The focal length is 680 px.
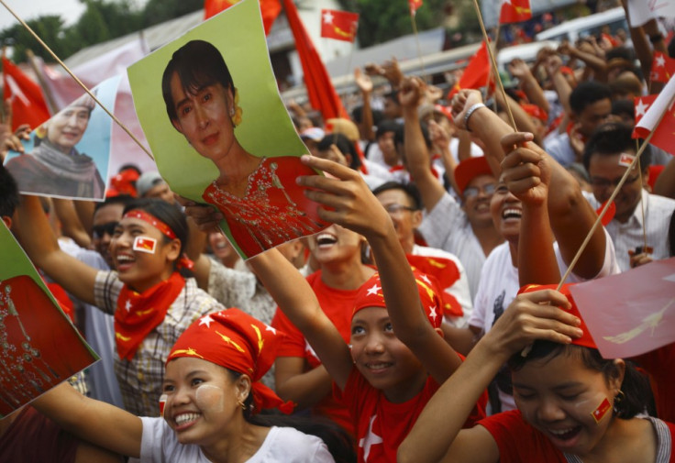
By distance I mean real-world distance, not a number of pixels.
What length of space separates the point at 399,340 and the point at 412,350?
123mm

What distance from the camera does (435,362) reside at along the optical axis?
208 centimetres

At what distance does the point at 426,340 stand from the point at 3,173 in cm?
170

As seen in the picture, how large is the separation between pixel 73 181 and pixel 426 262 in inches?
67.4

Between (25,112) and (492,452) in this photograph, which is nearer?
(492,452)

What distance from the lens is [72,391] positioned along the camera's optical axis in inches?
92.4

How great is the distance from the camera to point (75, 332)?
6.48 ft

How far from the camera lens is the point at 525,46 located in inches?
580

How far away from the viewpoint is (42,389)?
80.6 inches

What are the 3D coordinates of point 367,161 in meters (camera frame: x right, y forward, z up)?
(0.26, 5.97, 0.61)

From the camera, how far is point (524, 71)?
5539 millimetres

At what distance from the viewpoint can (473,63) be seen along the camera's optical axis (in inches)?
193

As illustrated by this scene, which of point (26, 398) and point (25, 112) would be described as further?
point (25, 112)

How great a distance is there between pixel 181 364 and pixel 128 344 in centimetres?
84

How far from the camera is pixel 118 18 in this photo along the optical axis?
183 feet

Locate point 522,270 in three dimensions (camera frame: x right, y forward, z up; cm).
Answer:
(57, 210, -12)

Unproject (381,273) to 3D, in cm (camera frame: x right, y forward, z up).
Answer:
(12, 188, -12)

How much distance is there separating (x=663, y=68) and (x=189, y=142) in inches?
109

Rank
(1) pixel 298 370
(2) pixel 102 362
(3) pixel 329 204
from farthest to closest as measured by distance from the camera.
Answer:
1. (2) pixel 102 362
2. (1) pixel 298 370
3. (3) pixel 329 204

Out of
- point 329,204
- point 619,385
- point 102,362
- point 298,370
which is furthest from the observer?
point 102,362

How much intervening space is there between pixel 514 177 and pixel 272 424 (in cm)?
139

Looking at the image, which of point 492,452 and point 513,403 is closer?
point 492,452

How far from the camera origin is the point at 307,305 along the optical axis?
2.37m
